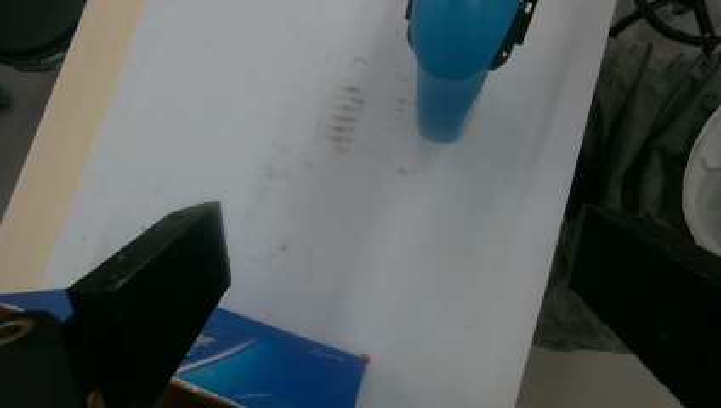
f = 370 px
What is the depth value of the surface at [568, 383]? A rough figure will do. It's 98 cm away.
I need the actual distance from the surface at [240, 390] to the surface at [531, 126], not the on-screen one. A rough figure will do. I get 35 cm.
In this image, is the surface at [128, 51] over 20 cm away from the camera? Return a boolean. true
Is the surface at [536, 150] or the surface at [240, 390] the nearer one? The surface at [240, 390] is closer to the camera.
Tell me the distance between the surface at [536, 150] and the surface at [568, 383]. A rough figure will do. Best guess: 89 cm.
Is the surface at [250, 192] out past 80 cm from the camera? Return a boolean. false
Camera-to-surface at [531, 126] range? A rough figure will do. The depth is 37 cm.
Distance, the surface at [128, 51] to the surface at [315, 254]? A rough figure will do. Around 32 cm, point to point.
